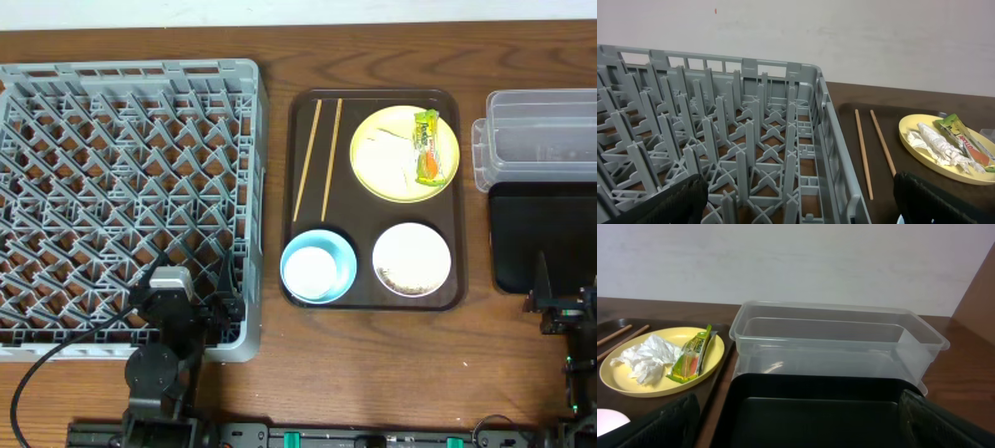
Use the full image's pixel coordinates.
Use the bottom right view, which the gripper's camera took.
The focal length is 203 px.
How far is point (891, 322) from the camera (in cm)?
38.6
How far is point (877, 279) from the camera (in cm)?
55.0
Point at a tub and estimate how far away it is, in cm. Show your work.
Pixel: (840, 342)
Edge pixels: (729, 336), (937, 352)
Size in pixels = √((937 - 729)² + (352 - 336)²) = 209 px
Real size ≈ 29.4 cm
Distance from the camera = focal length · real size / size in pixels = 203 · 29.4 / 209 = 28.6 cm
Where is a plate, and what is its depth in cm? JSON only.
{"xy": [621, 379], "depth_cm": 30.7}
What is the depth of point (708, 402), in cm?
28.8
